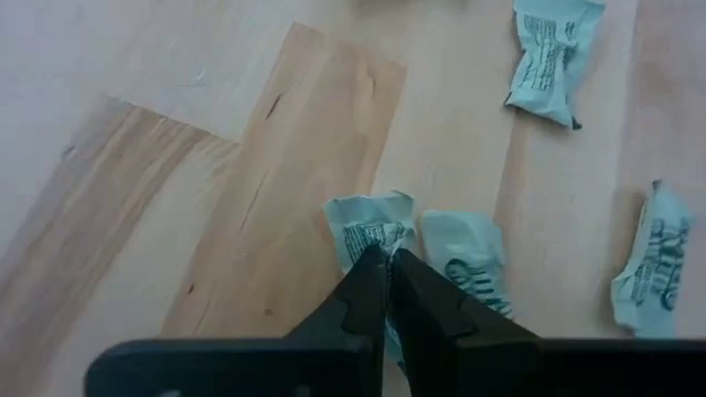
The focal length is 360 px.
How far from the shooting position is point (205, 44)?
113mm

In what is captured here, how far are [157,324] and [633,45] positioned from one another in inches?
7.96

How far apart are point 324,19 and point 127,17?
0.062 meters

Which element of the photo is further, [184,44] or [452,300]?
[184,44]

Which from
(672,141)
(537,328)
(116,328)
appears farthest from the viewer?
(672,141)

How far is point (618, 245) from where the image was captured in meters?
0.127

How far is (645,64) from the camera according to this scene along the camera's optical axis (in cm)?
14.6

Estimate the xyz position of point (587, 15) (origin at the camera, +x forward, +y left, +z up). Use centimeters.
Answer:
(13.8, -9.0, 7.3)

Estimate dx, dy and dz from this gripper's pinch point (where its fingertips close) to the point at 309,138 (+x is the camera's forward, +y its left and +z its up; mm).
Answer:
(4, 25, 39)

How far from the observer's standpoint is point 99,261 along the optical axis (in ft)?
0.315

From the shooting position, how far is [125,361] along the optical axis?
35 millimetres

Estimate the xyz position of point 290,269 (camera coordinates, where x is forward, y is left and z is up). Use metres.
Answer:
(0.105, 0.019, -0.020)

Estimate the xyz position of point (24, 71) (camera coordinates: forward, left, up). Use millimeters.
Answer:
(102, 95, 38)

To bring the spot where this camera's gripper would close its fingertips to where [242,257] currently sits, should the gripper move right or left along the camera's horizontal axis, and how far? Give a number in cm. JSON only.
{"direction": "left", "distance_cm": 4.3}

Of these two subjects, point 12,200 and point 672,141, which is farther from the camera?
point 672,141

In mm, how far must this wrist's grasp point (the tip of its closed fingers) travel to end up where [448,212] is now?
25

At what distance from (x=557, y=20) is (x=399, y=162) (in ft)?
0.293

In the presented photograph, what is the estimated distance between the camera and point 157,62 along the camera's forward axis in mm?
109

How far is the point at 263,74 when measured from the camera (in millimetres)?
115

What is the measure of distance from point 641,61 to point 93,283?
0.211 m

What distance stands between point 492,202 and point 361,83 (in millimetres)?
60

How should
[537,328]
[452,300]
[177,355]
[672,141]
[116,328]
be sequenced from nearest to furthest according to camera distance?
[177,355]
[452,300]
[116,328]
[537,328]
[672,141]

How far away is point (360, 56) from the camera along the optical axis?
0.122m

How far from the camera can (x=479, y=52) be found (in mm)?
132

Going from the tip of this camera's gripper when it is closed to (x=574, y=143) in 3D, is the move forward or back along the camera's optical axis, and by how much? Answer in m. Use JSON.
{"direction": "forward", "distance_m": 0.022}

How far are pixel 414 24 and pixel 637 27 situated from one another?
0.100 m

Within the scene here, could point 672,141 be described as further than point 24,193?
Yes
